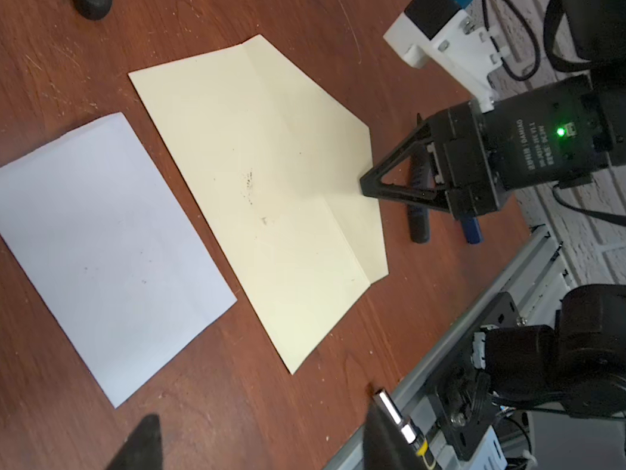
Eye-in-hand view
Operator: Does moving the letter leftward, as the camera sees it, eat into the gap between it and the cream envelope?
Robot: No
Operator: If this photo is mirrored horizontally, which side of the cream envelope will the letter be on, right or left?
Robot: Right
